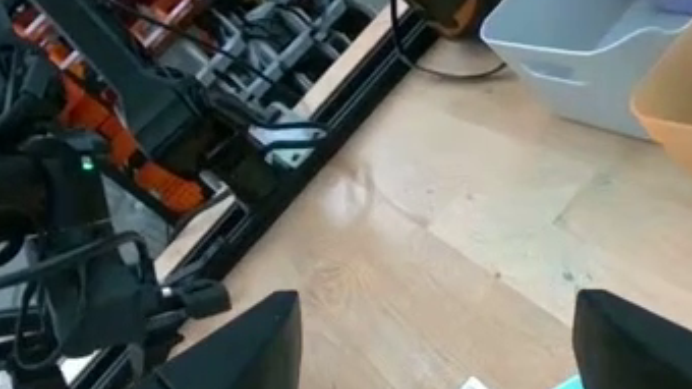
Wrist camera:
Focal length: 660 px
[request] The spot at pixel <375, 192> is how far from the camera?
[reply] 568mm.
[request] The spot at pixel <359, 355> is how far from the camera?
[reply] 445mm.
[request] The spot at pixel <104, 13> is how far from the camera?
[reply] 595mm.
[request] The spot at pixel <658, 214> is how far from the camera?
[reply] 348mm.
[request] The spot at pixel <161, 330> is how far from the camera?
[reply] 466mm.
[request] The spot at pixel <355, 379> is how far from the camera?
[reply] 434mm.
